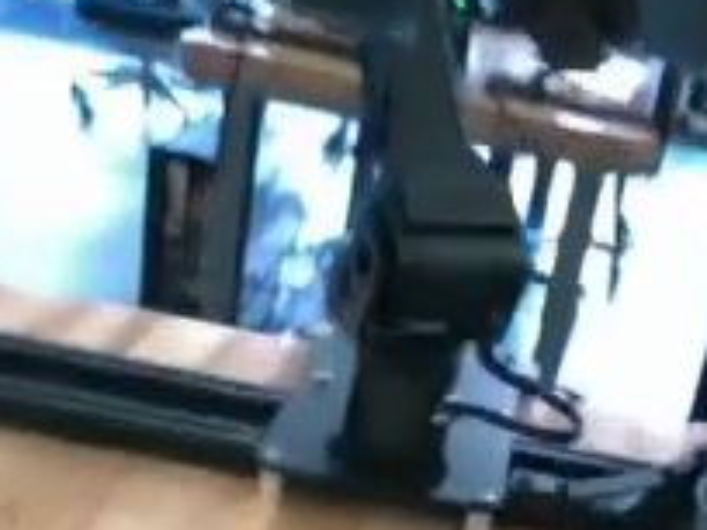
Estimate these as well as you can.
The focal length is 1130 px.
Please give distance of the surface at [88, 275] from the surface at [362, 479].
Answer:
about 101.4 in
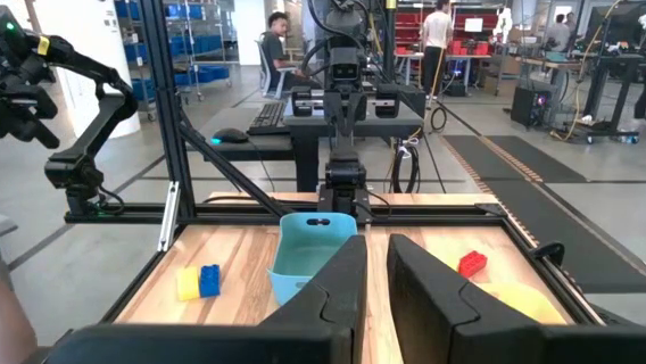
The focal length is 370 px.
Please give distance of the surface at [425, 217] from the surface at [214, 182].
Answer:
about 92.5 in
